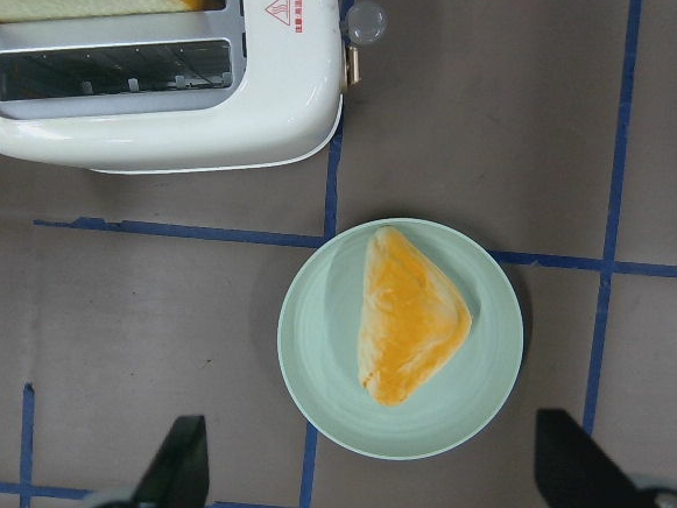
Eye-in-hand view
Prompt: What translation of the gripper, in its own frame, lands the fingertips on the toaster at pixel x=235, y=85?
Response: Left: 63 mm, up: 124 mm and forward: 147 mm.

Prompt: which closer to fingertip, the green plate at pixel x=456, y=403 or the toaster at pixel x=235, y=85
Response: The toaster.

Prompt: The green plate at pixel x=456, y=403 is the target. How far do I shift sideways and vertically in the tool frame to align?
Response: Right: 95 mm and down: 117 mm.

